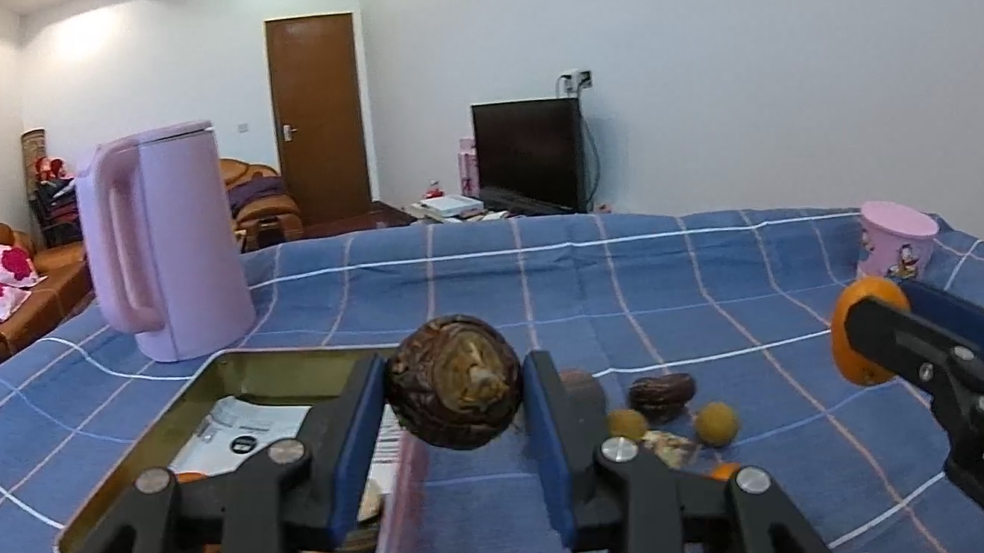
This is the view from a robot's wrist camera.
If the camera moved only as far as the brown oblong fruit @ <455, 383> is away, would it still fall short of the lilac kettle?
yes
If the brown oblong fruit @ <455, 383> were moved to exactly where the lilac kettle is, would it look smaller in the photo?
yes
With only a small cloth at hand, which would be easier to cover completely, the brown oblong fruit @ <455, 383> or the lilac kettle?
the brown oblong fruit
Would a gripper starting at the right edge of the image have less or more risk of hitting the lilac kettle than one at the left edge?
less
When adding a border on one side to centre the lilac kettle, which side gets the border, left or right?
left
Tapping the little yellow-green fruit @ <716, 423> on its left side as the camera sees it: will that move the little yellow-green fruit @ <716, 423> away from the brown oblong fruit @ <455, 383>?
yes
